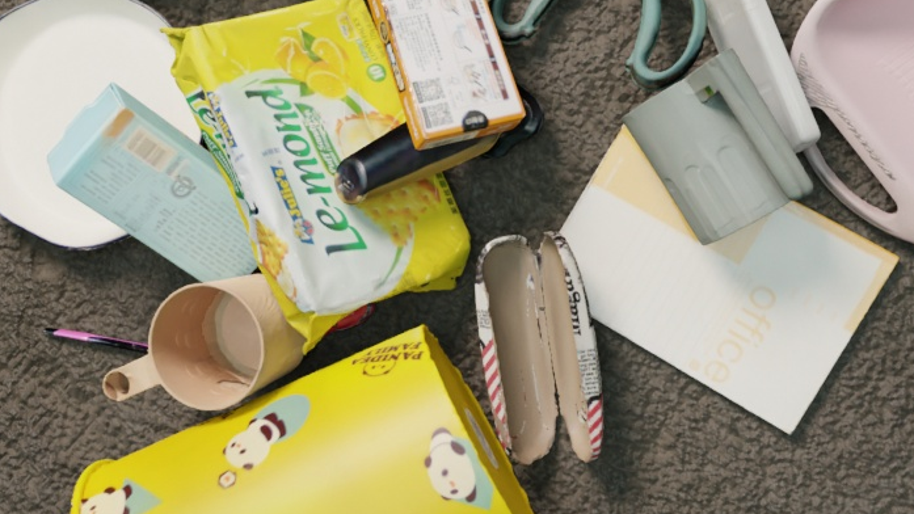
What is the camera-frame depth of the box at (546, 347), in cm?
83.8
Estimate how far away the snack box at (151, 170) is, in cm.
87.8
